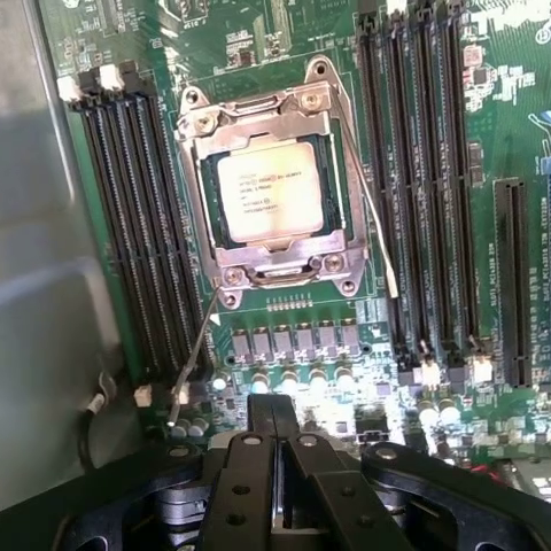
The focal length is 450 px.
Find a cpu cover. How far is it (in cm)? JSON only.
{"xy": [284, 256], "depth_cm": 20.0}
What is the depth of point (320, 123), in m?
0.183
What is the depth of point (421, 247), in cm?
19.3
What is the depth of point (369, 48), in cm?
17.6
